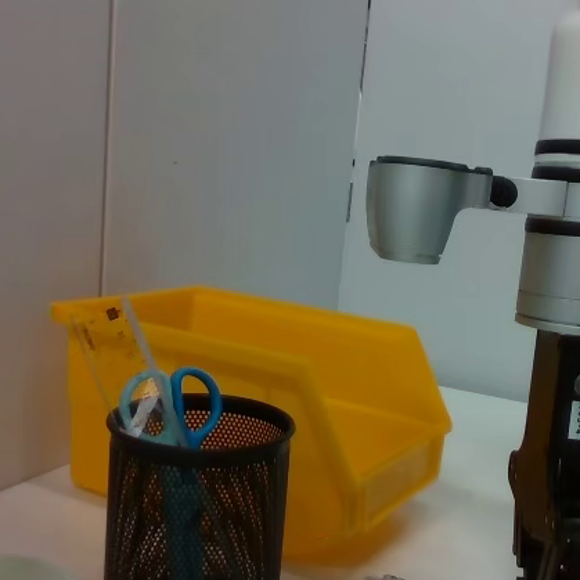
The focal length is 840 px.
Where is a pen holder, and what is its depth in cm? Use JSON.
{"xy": [195, 515], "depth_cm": 35.1}
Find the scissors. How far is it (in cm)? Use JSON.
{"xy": [176, 432], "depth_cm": 36.8}
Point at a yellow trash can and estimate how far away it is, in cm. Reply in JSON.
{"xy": [352, 377], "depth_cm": 57.5}
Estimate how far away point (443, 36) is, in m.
0.869
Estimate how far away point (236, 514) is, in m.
0.357
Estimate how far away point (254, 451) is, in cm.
35.0
